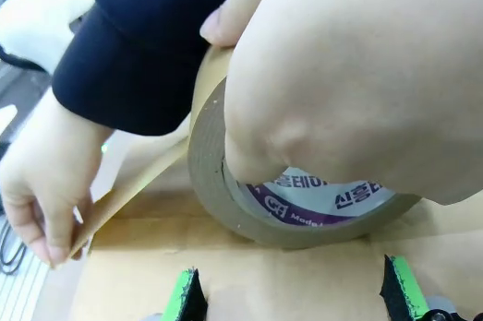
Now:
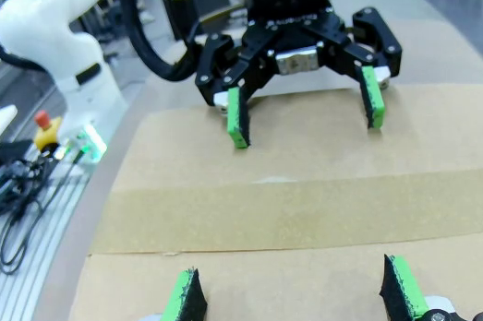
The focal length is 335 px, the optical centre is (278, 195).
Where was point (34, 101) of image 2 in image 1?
[34, 100]
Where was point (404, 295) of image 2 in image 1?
[405, 295]
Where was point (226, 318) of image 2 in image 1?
[227, 317]
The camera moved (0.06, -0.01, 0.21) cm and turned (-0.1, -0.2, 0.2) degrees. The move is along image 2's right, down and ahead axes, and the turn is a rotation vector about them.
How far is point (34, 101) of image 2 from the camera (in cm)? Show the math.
Match in image 1: (34, 100)
Lens distortion: too large to triangulate
Depth by eye ≈ 275.5 cm
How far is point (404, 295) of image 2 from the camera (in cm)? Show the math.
Match in image 1: (405, 295)
Lens distortion: too large to triangulate
Depth by eye ≈ 10.7 cm
